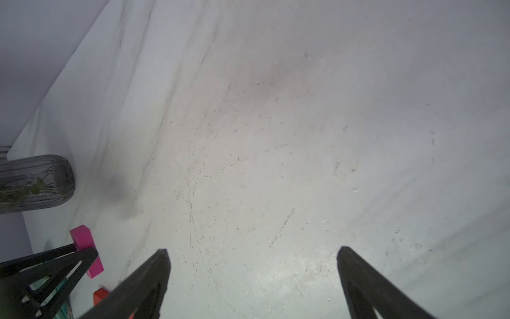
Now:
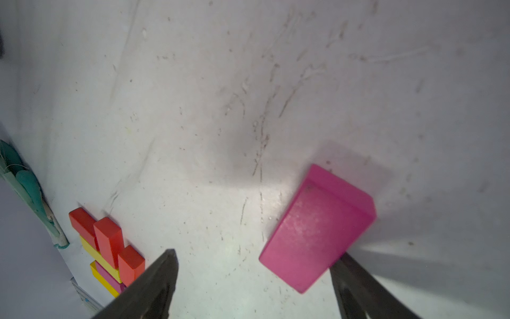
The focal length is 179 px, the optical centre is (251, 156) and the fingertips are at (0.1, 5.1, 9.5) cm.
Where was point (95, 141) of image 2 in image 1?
[121, 230]
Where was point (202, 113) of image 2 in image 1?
[170, 201]
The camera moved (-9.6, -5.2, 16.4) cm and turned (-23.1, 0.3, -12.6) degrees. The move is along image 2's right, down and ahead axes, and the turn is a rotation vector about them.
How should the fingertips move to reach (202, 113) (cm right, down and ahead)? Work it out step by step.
Same point in image 1: (170, 201)
Lens distortion: small, but non-square pixels can throw off triangulation
Estimated depth ~ 10.6 cm
Right of the camera = (x - centre x) * depth / focal length = (202 - 251) * 10.6 / 179 = -2.9 cm
Down from the camera = (y - centre y) * depth / focal length = (113 - 156) * 10.6 / 179 = -2.5 cm
Offset = (right, down, depth) - fingertips = (-2.9, -2.5, 10.6) - (0.1, 5.1, 9.5) = (-3.0, -7.6, 1.1) cm
Between the fingers? no
